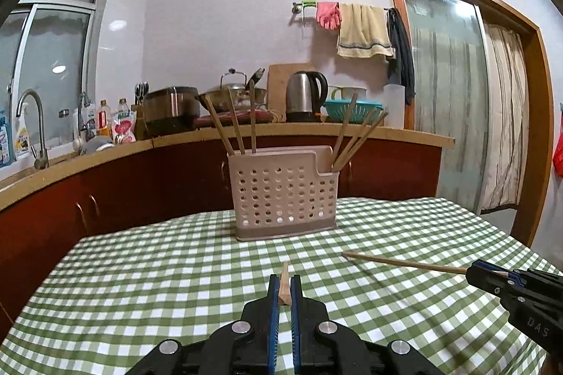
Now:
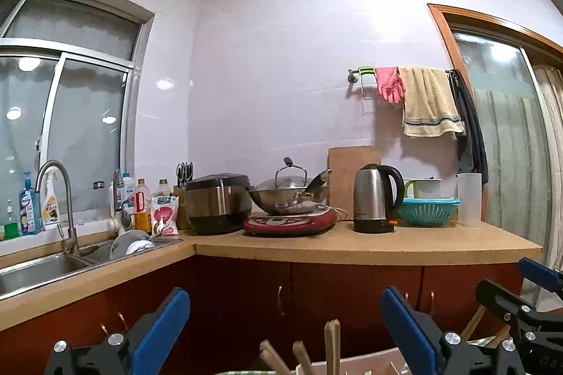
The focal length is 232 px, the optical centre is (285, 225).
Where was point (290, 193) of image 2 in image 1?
[232, 92]
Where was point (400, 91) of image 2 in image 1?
[336, 21]
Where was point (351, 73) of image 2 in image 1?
[295, 6]
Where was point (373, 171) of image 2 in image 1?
[302, 75]
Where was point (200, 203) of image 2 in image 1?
[156, 109]
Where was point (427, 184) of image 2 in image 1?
[353, 91]
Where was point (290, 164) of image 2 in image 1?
[233, 71]
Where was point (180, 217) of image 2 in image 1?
[137, 129]
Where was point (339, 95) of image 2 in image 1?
[282, 24]
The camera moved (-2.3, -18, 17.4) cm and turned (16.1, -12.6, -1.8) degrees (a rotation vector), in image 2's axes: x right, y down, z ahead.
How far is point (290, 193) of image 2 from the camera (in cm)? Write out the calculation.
Match in image 1: (232, 92)
Lens distortion: too large to triangulate
Depth ≈ 79.9 cm
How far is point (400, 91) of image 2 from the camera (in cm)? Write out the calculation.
Match in image 1: (336, 21)
Lens distortion: too large to triangulate
Depth ≈ 82.5 cm
